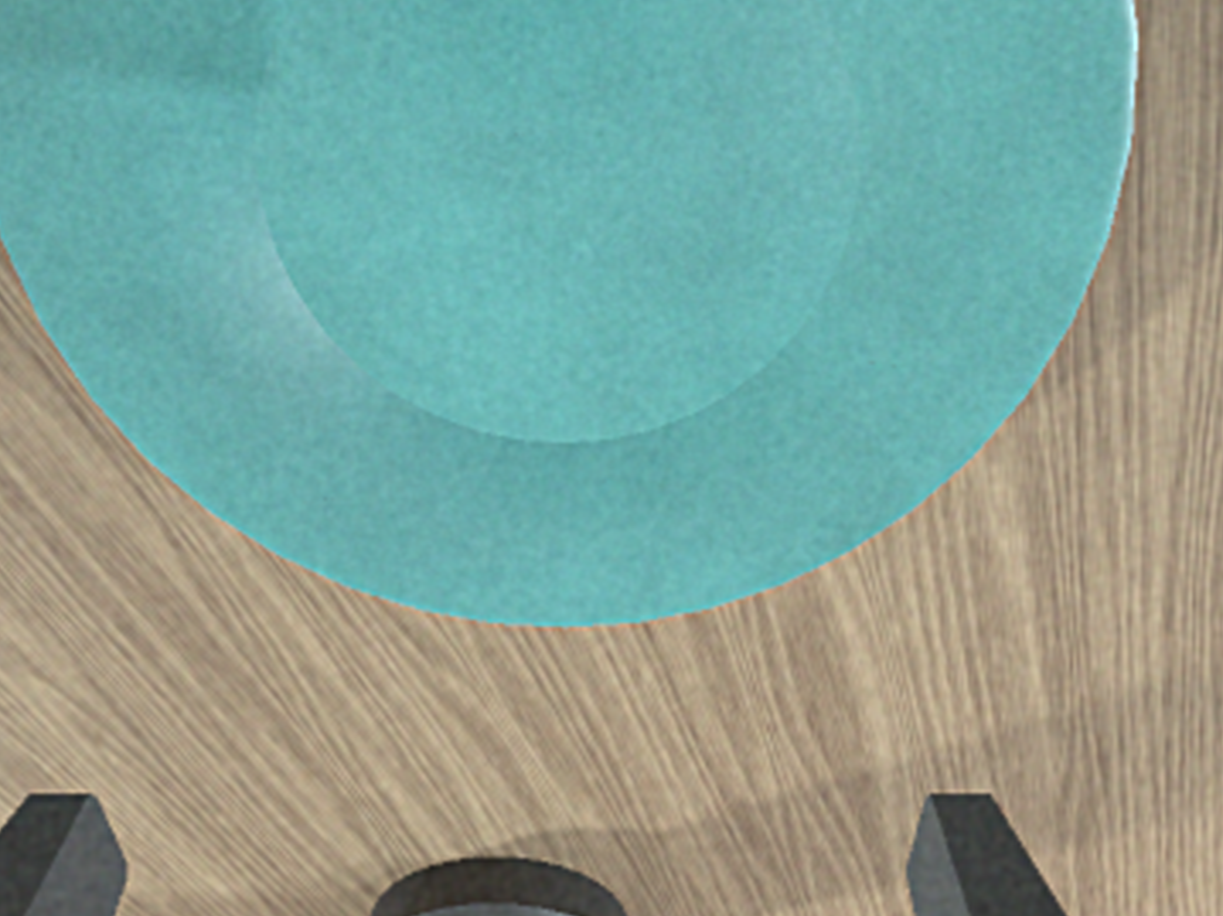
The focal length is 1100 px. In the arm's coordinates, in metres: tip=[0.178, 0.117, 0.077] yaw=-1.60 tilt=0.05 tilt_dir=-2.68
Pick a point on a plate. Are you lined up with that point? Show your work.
Plate: pixel (553, 212)
Going straight down, the gripper lands at: (542, 236)
Error right in the image ~ 0.002 m
Error up in the image ~ 0.004 m
Image right, in the arm's axes = (cos(yaw), sin(yaw)) = (cos(-1.60), sin(-1.60)) = (-0.029, -1.000)
Image up, in the arm's axes = (-sin(yaw), cos(yaw)) = (1.000, -0.029)
Move = error right * image right + error up * image up = 0.002 * (-0.029, -1.000) + 0.004 * (1.000, -0.029) = (0.004, -0.002) m
Target = tip + move = (0.178, 0.117) + (0.004, -0.002) = (0.182, 0.115) m
Length of the move = sqrt(0.004**2 + (-0.002)**2) = 0.004 m
Lined up (within 0.02 m)? 0.004 < 0.02, so yes
